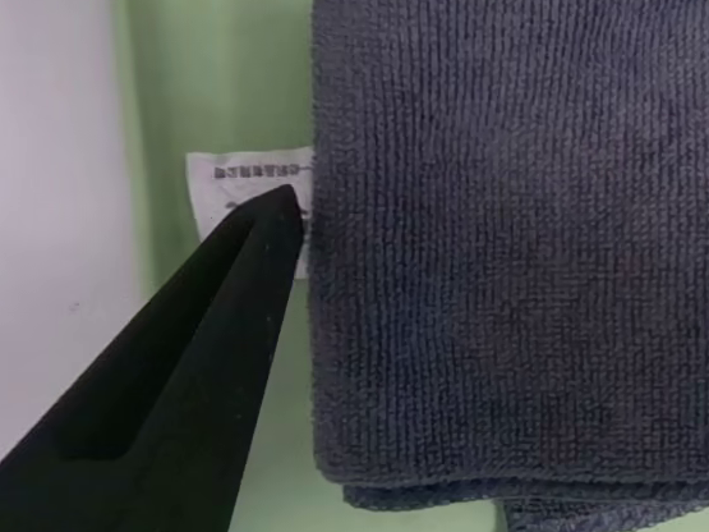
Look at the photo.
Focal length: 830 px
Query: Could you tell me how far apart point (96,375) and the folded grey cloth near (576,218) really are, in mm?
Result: It's about 73 mm.
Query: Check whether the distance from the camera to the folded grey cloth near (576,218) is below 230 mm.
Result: Yes.
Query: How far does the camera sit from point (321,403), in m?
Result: The camera is 0.137 m from point (321,403).
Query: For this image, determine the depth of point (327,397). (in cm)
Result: 13.6 cm.
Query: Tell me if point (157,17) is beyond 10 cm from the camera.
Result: Yes.
